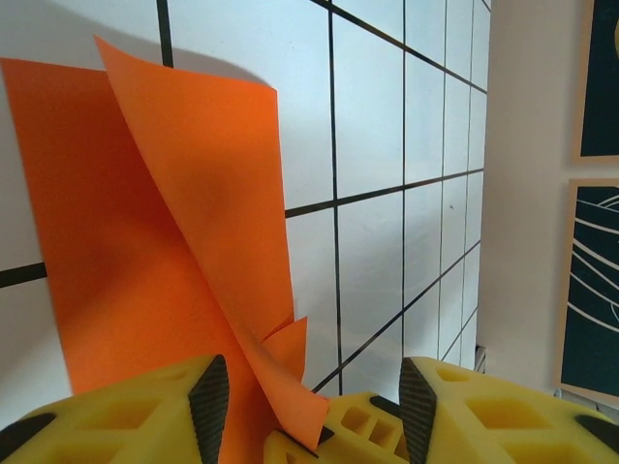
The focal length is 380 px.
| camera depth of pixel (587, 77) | 0.514 metres |
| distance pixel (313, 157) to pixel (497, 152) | 0.491 metres |
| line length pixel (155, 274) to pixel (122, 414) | 0.058 metres |
